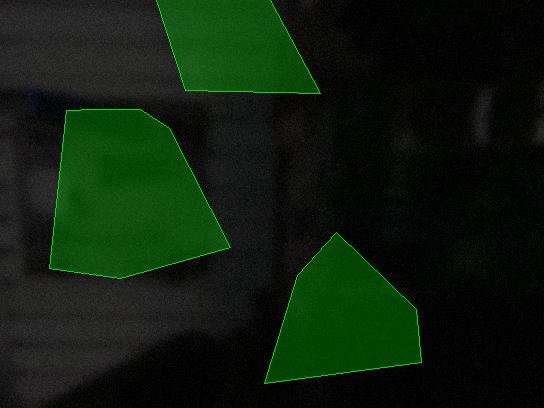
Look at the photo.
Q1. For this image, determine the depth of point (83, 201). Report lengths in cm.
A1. 38.8

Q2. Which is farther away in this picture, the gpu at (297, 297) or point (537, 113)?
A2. point (537, 113)

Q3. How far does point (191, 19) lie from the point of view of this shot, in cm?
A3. 36.8

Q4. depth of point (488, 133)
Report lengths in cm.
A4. 35.9

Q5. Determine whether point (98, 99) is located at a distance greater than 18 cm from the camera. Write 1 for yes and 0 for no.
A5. 1

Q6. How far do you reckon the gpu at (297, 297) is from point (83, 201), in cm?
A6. 34.9

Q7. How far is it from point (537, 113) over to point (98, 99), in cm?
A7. 46.6

